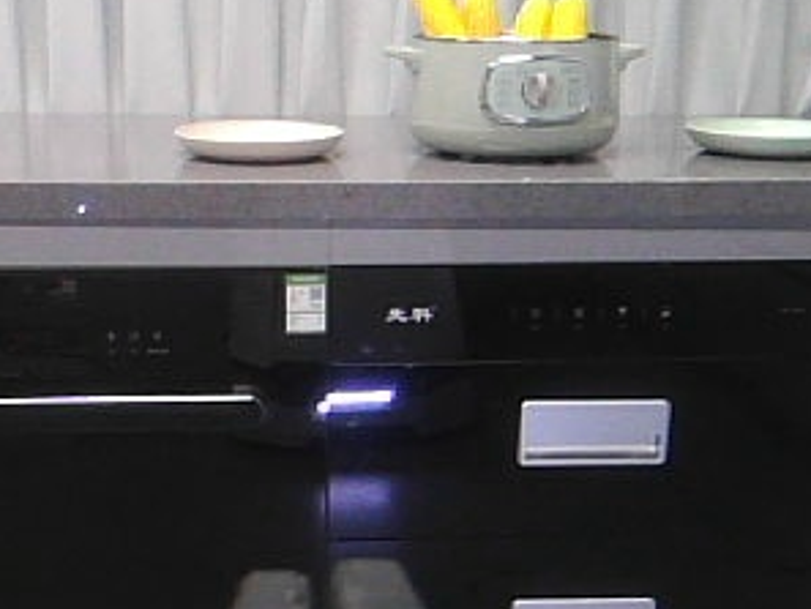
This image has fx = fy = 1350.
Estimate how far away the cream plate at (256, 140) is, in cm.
149.8
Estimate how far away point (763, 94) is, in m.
2.003
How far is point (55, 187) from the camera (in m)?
1.354
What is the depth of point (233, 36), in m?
1.936
